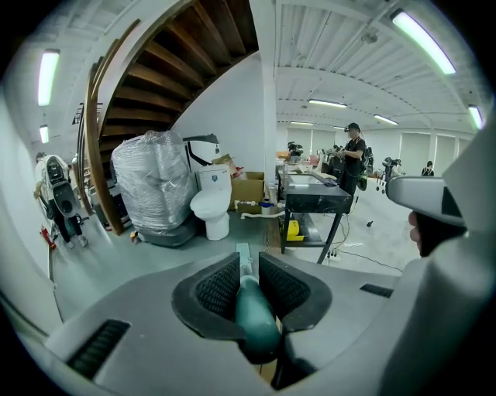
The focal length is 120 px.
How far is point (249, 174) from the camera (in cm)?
210.2
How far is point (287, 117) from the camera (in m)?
5.384
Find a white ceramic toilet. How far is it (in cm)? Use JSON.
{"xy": [209, 205], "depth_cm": 106.6}
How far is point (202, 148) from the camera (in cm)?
150.6
